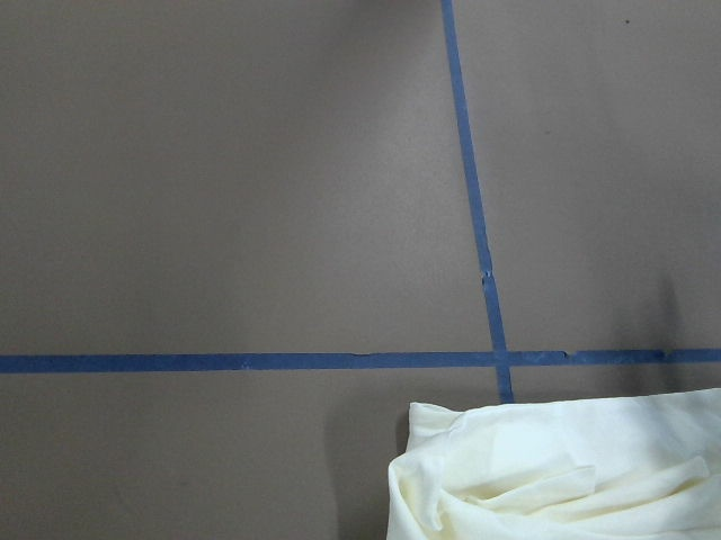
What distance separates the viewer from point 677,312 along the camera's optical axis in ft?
1.288

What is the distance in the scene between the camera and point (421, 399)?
328 millimetres

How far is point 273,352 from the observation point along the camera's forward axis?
0.320 m

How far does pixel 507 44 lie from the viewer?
455mm

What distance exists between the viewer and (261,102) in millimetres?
381

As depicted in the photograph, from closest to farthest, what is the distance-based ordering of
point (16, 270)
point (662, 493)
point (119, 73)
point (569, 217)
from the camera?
point (16, 270), point (662, 493), point (119, 73), point (569, 217)

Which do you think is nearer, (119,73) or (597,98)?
(119,73)

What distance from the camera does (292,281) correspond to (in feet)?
1.110

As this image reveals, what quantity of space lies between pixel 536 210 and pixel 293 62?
217 millimetres

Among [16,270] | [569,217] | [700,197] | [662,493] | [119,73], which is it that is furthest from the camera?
[700,197]

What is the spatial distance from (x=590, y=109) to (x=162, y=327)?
1.259 ft

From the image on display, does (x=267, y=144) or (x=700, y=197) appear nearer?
(x=267, y=144)

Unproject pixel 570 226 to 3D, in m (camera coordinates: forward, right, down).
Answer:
(0.400, 0.160, -0.035)

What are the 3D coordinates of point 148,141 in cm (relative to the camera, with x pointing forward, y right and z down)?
(35.3, -14.3, -8.9)

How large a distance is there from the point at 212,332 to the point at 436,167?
0.661 feet

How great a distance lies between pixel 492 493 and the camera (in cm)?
31.1

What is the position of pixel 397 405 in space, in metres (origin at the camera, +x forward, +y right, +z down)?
(0.324, 0.022, 0.082)

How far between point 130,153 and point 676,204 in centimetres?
42.2

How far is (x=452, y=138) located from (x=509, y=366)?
0.178m

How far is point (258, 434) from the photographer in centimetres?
30.2

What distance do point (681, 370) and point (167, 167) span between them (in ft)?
1.269

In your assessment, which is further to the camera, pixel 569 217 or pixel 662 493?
pixel 569 217

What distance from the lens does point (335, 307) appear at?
338mm
